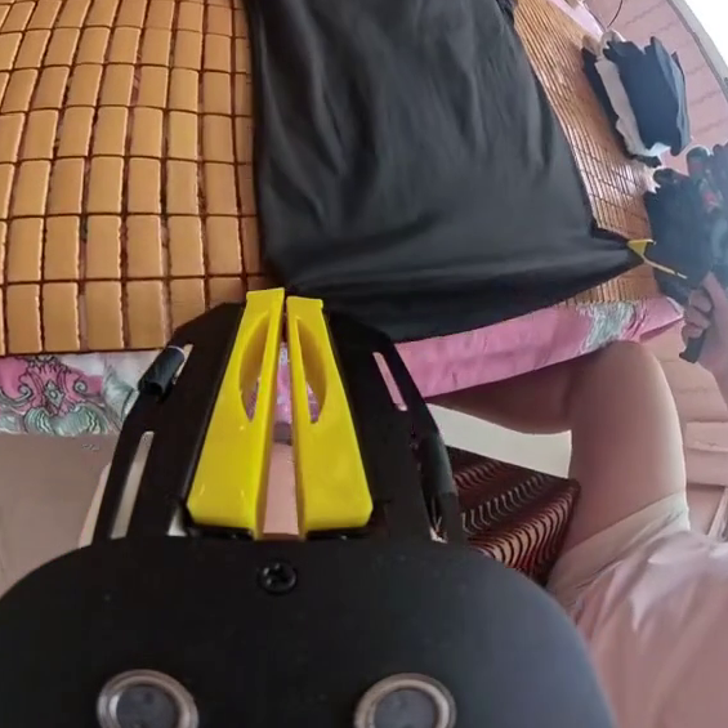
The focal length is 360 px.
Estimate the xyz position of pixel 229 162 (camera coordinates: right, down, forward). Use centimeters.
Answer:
(-10.1, -15.4, 23.7)

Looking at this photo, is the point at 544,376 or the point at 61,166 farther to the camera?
the point at 544,376

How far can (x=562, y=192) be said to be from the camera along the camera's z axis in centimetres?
45.8

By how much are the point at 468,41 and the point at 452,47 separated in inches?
1.92

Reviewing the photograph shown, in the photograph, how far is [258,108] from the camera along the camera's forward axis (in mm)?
240

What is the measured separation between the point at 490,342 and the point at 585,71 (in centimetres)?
91.2

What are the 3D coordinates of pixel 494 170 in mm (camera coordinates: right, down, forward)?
(166, -222, 385)

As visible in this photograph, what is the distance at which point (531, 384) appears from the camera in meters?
0.716

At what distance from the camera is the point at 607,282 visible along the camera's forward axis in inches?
21.73

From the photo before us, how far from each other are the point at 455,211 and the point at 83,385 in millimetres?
367

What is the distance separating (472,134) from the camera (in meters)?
0.367

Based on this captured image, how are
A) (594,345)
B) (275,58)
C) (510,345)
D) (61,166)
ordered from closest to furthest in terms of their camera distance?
(61,166) → (275,58) → (510,345) → (594,345)

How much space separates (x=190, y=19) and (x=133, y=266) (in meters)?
0.248

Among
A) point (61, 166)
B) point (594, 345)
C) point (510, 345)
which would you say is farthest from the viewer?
point (594, 345)

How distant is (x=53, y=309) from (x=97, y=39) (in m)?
0.240

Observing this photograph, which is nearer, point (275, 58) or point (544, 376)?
point (275, 58)

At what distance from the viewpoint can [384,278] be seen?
297mm

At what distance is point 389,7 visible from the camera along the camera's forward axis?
0.314m

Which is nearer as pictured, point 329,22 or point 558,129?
point 329,22

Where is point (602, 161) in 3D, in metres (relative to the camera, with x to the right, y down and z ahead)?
(0.533, -0.389, 0.612)

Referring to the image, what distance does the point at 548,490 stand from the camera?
56.1 centimetres

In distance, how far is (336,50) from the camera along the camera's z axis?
264 mm

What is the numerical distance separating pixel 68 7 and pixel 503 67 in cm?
57.0
